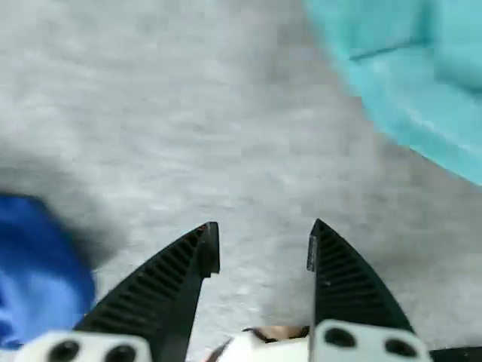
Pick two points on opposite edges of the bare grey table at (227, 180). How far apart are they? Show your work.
Actual span ≈ 24.0 cm
Edges: (22, 180), (464, 180)
Span in the image = 464 − 22 = 442 px
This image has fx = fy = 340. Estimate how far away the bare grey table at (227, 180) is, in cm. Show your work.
Depth = focal length × actual span ÷ span in the image = 340 × 24.0 ÷ 442 = 18.5 cm
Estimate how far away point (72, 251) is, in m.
0.21
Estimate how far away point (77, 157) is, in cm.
17.9
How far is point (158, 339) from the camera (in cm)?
7.8
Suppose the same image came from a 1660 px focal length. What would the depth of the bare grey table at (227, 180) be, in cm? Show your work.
Depth = focal length × actual span ÷ span in the image = 1660 × 24.0 ÷ 442 = 90.1 cm
